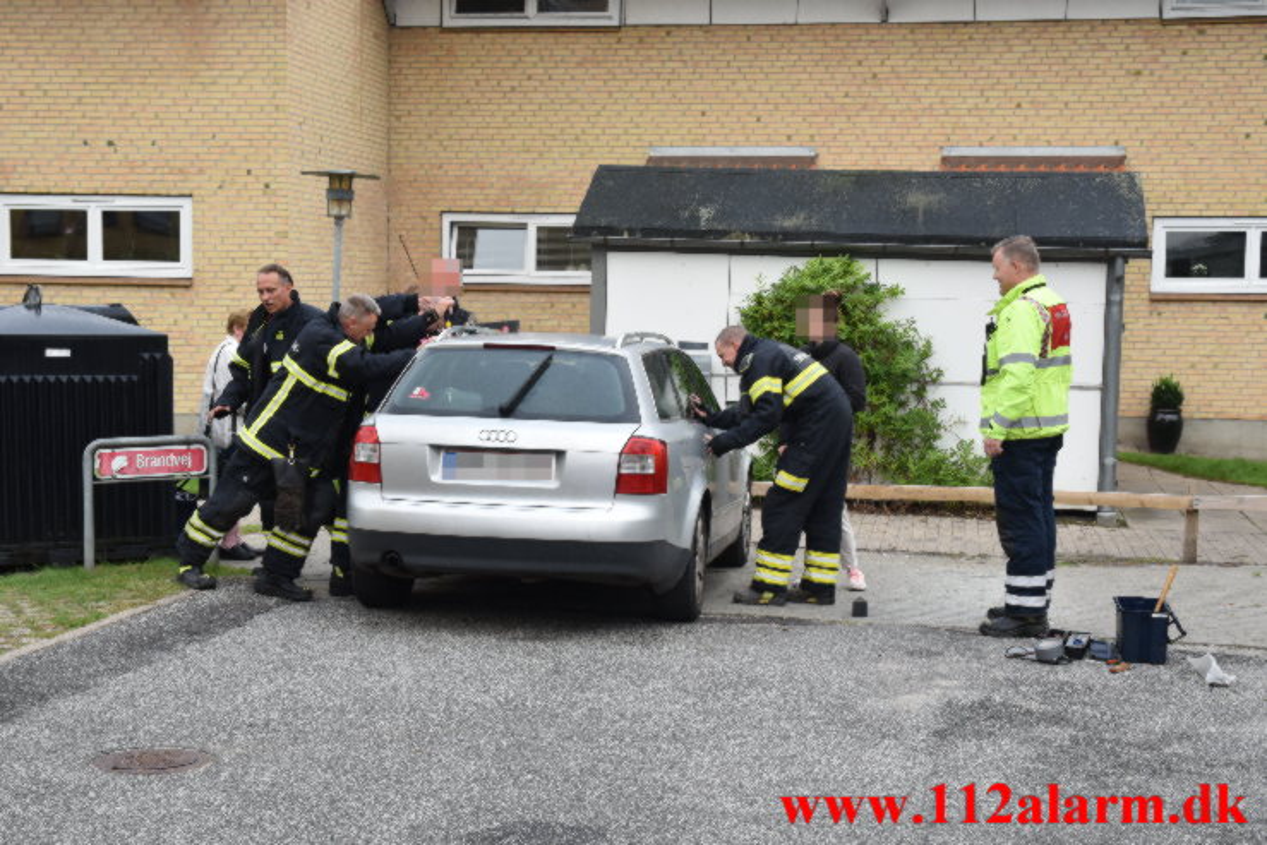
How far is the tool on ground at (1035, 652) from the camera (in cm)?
760.2
